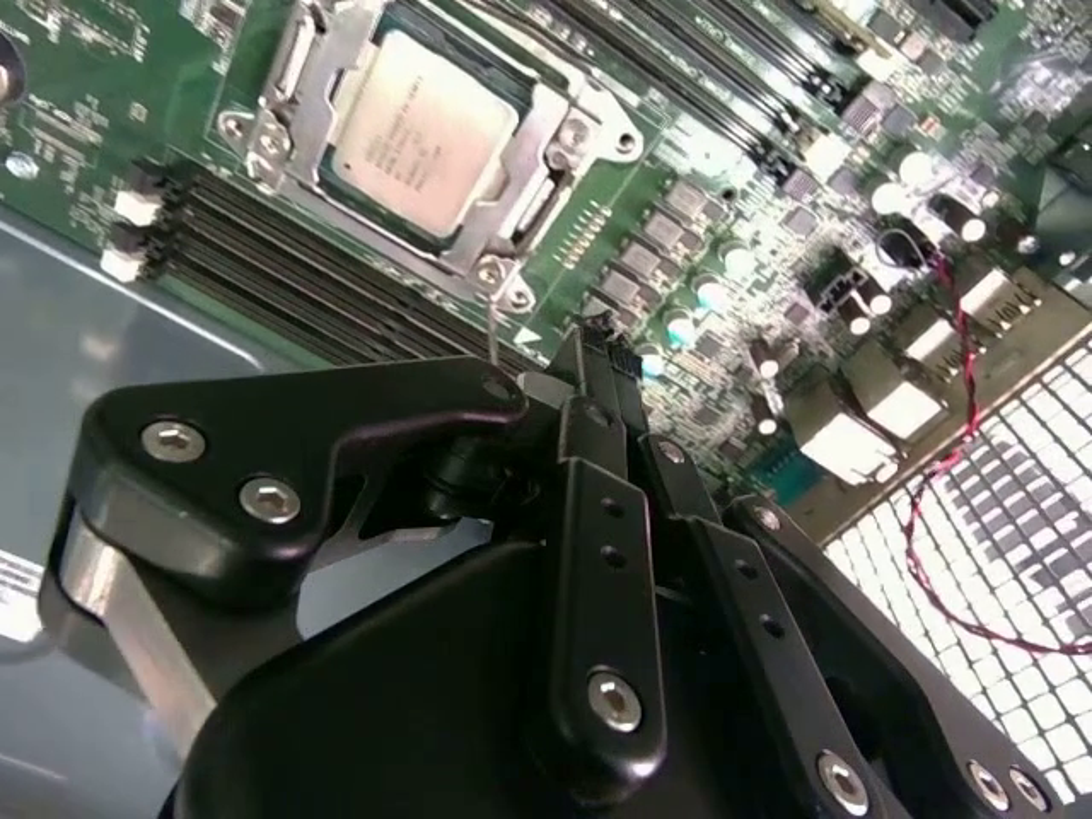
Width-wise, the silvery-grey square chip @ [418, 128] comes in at 4 cm.
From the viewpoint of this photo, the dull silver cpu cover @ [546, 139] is 18 cm away.
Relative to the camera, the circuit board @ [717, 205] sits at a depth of 19 cm.
